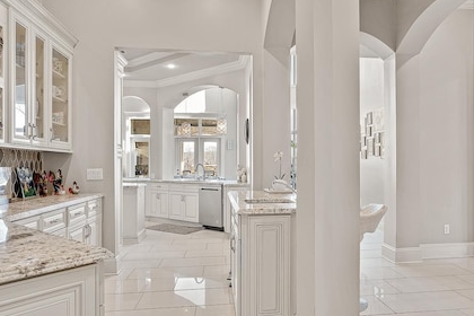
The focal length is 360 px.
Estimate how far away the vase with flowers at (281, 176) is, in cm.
337.1
